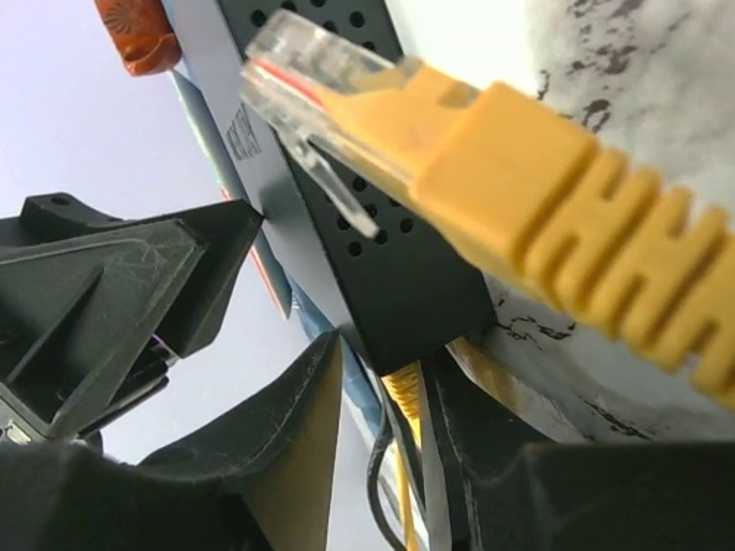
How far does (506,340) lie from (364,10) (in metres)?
0.065

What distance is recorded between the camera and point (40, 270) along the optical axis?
0.199 metres

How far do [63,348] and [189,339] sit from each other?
0.048m

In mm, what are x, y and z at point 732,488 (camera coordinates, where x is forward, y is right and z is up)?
(31, 21, -12)

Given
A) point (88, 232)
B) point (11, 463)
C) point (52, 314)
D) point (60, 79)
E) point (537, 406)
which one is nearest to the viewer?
point (11, 463)

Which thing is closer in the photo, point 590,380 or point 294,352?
point 590,380

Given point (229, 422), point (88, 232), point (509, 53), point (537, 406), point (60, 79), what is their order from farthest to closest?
point (60, 79) → point (88, 232) → point (537, 406) → point (229, 422) → point (509, 53)

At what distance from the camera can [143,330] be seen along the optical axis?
19.2cm

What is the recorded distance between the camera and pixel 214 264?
226 mm

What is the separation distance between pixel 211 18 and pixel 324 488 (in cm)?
9.0

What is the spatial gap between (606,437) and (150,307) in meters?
0.147

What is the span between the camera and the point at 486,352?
126 millimetres

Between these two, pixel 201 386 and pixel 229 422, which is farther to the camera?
pixel 201 386

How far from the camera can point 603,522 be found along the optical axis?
30 mm

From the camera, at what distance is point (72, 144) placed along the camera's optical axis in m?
0.684

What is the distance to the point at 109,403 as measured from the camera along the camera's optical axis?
20.6 cm

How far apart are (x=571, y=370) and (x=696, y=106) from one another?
0.053m

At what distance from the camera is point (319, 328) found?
36.5cm

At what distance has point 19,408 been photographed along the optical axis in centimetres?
19.5

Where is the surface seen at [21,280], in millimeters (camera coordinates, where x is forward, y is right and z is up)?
(202, -118, -2)

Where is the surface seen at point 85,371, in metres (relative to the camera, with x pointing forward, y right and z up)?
(0.201, -0.096, -0.033)

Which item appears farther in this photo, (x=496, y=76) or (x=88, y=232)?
(x=88, y=232)

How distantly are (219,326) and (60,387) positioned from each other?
65 millimetres
